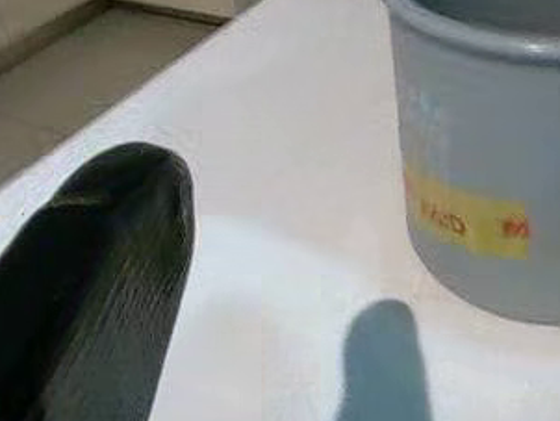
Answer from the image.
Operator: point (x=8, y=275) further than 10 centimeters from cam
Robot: No.
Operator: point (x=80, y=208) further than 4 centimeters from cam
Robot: Yes.
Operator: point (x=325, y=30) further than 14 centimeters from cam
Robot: Yes.
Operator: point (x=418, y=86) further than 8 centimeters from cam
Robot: Yes.
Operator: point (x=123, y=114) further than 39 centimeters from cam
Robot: No.
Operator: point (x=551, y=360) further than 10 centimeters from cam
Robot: Yes.
